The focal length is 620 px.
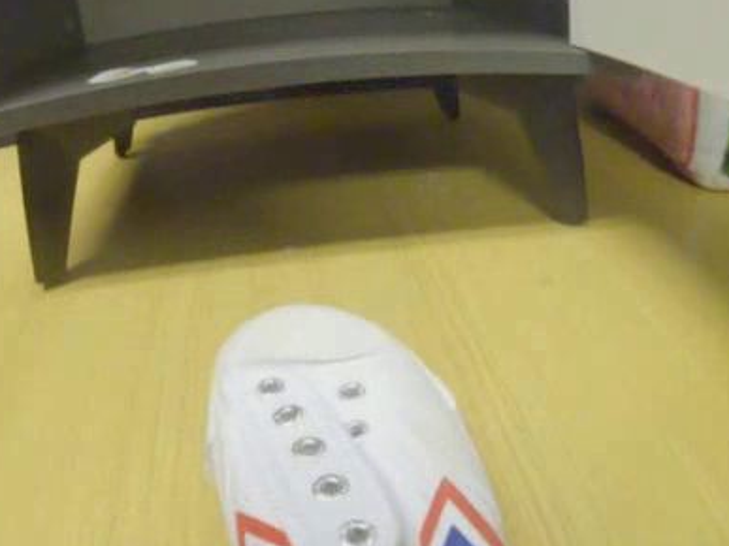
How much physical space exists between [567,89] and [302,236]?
191mm

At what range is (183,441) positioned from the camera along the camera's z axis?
23.8 cm

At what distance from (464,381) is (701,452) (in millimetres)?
113

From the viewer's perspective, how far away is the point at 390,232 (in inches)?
14.60

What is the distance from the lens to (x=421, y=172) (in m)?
0.441

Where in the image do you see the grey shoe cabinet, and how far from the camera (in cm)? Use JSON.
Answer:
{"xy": [238, 63], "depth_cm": 28.7}

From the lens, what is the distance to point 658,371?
0.266 m

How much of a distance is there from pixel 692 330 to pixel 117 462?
0.287 meters

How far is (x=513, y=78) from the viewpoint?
36.4 centimetres

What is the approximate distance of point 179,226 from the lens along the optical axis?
1.273 feet

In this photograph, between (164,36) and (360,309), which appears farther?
(164,36)

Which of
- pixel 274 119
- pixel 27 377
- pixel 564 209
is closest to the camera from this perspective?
pixel 27 377

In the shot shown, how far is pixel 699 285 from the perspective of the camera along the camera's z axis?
32.3cm

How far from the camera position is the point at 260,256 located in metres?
0.352

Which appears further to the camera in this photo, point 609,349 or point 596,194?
point 596,194

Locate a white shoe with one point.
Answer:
[336, 458]

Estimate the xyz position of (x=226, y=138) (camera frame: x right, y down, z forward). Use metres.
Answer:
(-0.117, -0.139, 0.524)

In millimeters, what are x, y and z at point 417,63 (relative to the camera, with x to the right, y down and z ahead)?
(28, -121, 292)

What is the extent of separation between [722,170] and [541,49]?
207mm
